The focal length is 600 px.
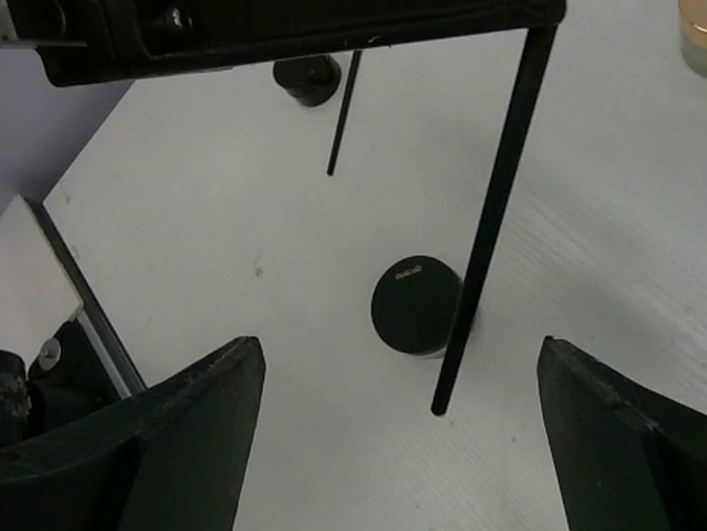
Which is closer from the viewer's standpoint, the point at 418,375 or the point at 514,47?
the point at 418,375

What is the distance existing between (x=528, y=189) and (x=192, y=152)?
0.31 metres

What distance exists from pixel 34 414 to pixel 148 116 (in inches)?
11.61

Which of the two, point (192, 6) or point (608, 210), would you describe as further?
point (608, 210)

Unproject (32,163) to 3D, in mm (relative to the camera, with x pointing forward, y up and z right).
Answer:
(663, 109, -343)

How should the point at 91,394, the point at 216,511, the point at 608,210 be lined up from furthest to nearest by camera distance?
the point at 91,394
the point at 608,210
the point at 216,511

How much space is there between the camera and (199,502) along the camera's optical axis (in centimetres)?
10.9

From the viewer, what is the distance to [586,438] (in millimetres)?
107

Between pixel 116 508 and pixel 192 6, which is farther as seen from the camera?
pixel 192 6

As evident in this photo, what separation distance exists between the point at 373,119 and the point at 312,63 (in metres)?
0.06

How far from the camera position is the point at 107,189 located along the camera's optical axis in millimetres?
601

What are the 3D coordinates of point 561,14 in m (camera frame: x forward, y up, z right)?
(0.112, 0.048, 0.040)

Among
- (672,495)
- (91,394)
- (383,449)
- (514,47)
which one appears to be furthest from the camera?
(91,394)

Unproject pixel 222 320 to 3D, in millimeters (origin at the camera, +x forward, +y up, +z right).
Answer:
(479, -43, -102)

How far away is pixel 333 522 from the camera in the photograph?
386 mm

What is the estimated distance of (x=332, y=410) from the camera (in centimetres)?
40.7

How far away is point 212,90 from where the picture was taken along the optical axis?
559mm

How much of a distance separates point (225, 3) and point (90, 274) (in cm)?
52.0

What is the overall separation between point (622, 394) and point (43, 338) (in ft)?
1.94

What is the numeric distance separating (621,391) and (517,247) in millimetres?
280

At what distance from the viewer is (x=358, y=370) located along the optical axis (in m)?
0.41

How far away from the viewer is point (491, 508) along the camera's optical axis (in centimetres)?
33.7

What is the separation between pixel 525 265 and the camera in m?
0.36
